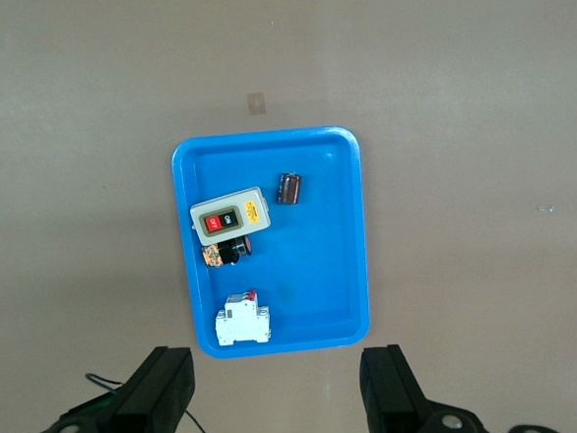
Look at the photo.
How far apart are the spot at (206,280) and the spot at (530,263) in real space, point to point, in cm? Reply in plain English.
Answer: The real-world distance between the spot at (206,280) and the spot at (530,263) is approximately 51.7 centimetres.
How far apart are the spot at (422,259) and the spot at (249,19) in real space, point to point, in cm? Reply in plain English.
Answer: The real-world distance between the spot at (422,259) and the spot at (249,19) is approximately 43.9 centimetres.
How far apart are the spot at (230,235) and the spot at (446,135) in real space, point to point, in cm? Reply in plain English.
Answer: The real-world distance between the spot at (230,235) and the spot at (446,135) is approximately 35.2 centimetres.
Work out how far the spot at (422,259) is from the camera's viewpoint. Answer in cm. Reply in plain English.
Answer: In camera coordinates, the spot at (422,259) has a depth of 59.6 centimetres.
